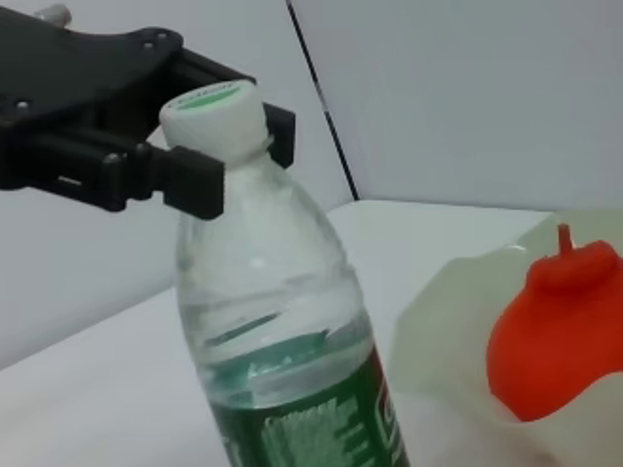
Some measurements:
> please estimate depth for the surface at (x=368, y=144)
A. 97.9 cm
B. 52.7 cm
A
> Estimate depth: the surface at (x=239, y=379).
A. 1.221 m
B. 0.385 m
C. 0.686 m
B
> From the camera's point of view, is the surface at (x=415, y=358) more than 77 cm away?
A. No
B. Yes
A
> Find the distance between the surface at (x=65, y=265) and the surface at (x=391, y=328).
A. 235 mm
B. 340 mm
B
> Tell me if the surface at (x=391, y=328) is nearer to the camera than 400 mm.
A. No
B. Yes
A
